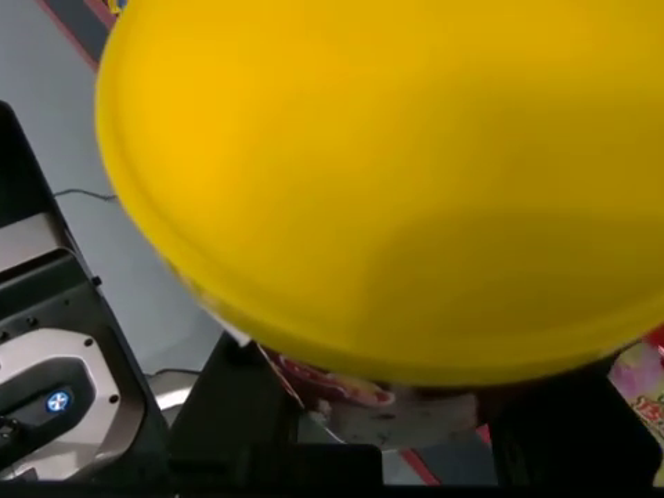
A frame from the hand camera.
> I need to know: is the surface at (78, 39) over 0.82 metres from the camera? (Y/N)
Y
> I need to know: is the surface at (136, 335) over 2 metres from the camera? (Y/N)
N
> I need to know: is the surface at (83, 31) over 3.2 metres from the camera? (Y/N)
N
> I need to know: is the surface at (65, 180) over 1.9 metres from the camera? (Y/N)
N
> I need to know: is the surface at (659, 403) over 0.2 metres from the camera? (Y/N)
Y
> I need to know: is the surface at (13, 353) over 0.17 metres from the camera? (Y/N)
Y
